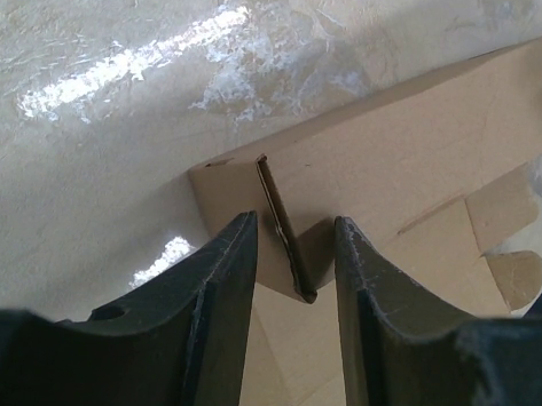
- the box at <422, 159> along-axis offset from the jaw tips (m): 0.029
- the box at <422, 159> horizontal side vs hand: right
